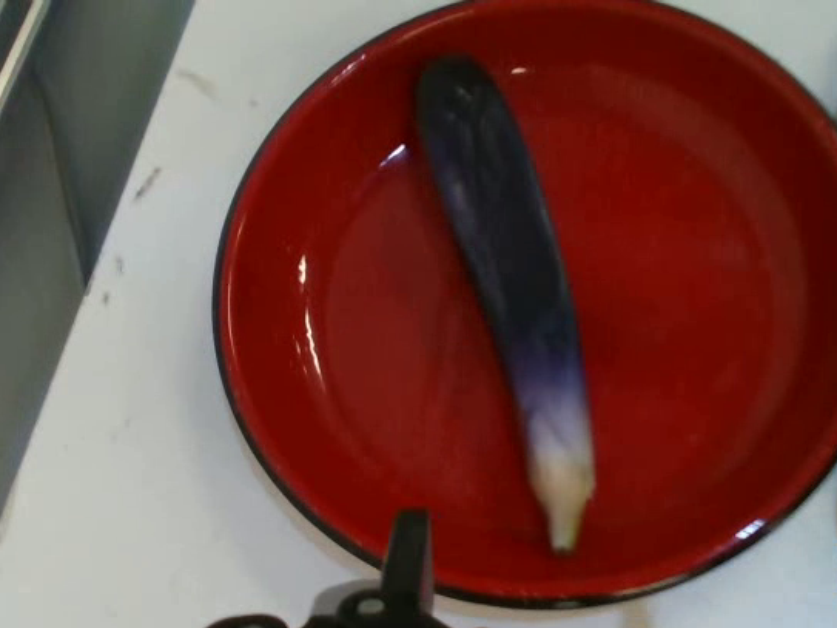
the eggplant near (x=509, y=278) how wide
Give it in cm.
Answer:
About 3.2 centimetres.
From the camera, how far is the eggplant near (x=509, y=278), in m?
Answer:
Looks like 0.339 metres.
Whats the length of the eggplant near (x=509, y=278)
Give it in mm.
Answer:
around 180 millimetres
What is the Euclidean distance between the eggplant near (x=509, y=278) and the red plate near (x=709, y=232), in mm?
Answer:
approx 90 millimetres
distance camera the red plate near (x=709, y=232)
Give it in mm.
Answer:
That's 372 millimetres.
